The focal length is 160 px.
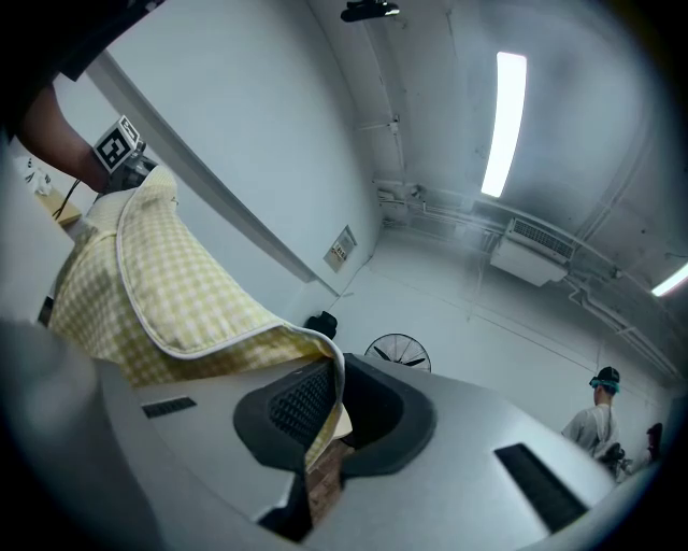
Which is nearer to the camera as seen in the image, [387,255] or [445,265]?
[445,265]

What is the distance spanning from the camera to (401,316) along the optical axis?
2.233m

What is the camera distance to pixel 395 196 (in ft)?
7.559

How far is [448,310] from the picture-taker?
6.669ft

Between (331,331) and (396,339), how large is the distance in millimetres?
979

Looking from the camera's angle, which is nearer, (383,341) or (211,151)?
(211,151)

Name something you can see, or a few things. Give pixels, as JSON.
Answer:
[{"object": "fabric", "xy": [182, 290]}]

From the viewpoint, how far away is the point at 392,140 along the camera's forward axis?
1581 millimetres

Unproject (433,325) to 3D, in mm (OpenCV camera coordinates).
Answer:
(1247, 720, 2026)

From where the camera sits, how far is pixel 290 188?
4.305 ft

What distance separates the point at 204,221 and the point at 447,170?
2630 mm

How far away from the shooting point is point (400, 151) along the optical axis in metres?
1.527

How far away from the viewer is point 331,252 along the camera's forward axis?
6.788 feet

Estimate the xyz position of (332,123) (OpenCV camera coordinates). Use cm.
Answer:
(-10.4, -151.1, 130.3)

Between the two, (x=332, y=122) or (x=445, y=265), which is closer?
(x=332, y=122)

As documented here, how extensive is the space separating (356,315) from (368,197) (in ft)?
5.854

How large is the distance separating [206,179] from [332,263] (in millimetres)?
1643

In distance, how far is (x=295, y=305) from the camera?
2043mm
